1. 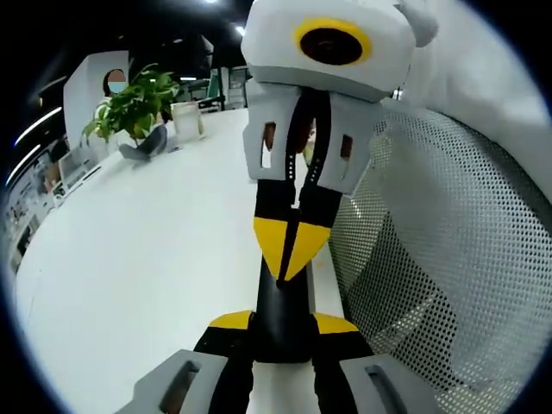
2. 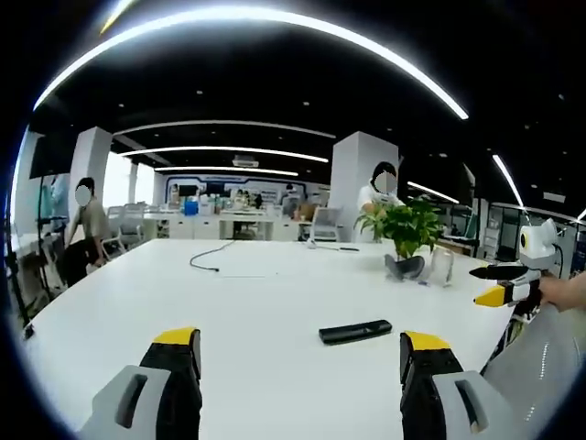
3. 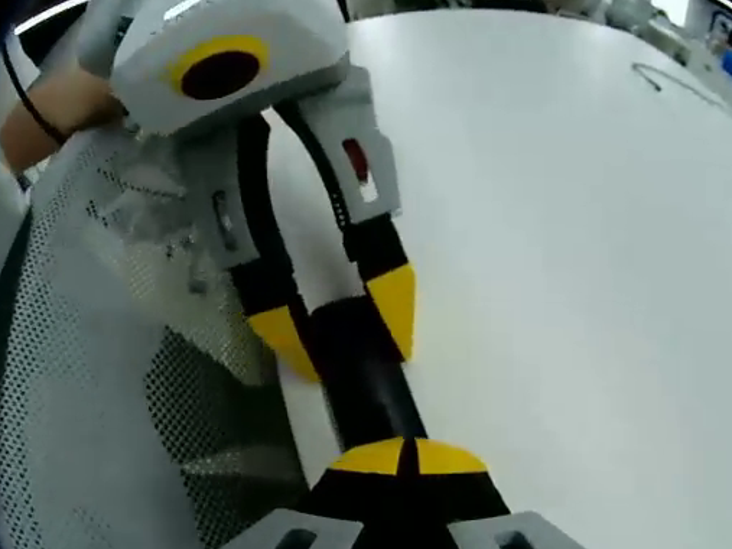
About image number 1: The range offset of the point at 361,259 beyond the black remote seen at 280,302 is 0.067 m.
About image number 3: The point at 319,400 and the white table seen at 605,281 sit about 0.185 m from each other.
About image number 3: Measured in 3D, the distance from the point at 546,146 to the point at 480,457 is 0.243 m.
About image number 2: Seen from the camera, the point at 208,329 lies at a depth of 0.301 m.
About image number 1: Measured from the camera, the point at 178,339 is 0.104 m away.
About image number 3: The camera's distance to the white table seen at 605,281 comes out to 0.147 m.
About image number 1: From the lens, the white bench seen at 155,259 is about 0.161 m away.
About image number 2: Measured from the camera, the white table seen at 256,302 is 0.434 m away.
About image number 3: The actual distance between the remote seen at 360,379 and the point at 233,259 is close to 0.078 m.
